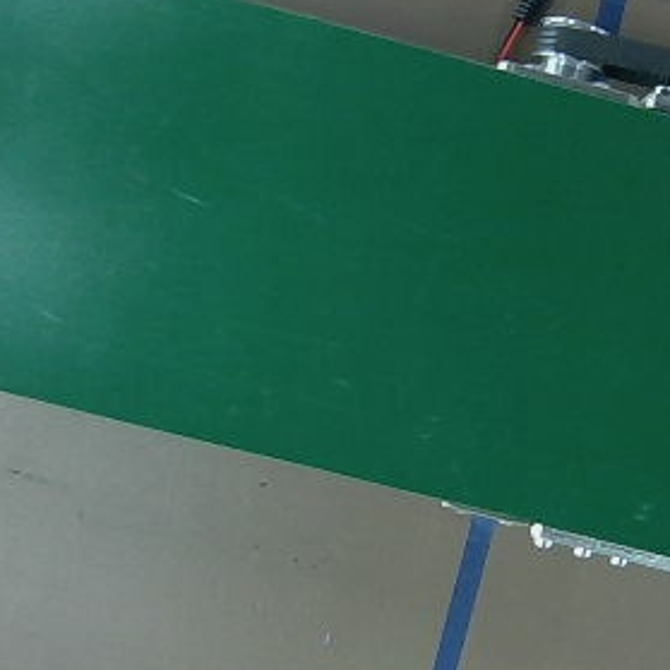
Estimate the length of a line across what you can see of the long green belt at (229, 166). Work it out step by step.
Physical size ≈ 14.5 cm
Opposite edges: (161, 429), (270, 10)
Apparent size = √((270 − 161)² + (429 − 10)²) = 433 px
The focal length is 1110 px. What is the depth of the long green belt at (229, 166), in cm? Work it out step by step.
Depth = focal length × physical size ÷ apparent size = 1110 × 14.5 ÷ 433 = 37.2 cm
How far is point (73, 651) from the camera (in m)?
0.46
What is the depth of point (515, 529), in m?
0.46
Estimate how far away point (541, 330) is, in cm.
38.3
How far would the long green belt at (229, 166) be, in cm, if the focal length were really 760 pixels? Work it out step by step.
Depth = focal length × physical size ÷ apparent size = 760 × 14.5 ÷ 433 = 25.5 cm
